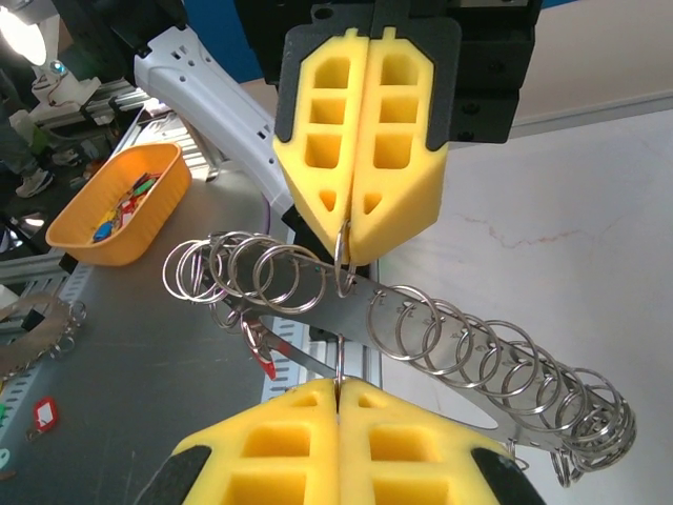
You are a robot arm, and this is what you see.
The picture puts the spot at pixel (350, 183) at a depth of 11 centimetres.
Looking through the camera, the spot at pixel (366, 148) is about 11 centimetres away.
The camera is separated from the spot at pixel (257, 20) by 14 centimetres.
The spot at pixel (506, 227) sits 50 centimetres from the camera.
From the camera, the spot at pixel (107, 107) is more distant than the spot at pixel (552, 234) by 60 centimetres.
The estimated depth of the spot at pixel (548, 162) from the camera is 55 centimetres.
